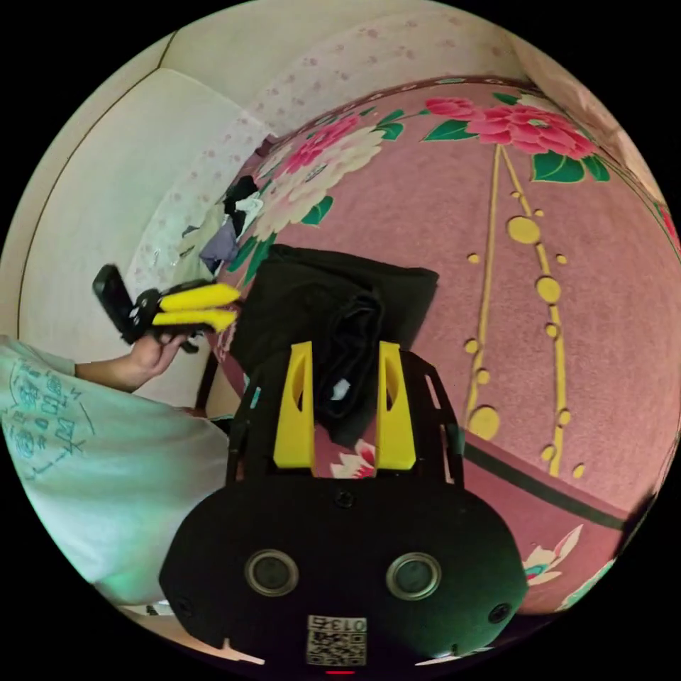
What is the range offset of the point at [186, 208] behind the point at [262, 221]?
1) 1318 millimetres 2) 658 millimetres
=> 2
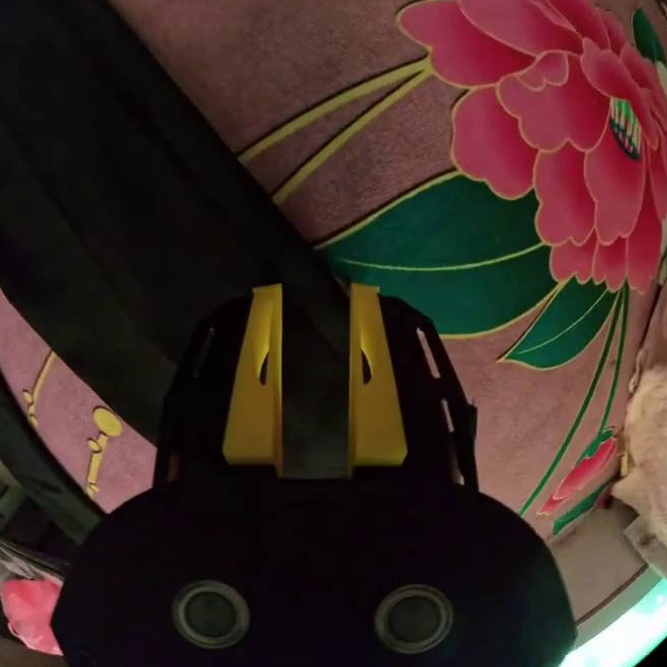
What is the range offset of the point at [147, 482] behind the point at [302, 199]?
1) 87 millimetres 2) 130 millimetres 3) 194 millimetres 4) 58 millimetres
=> 1
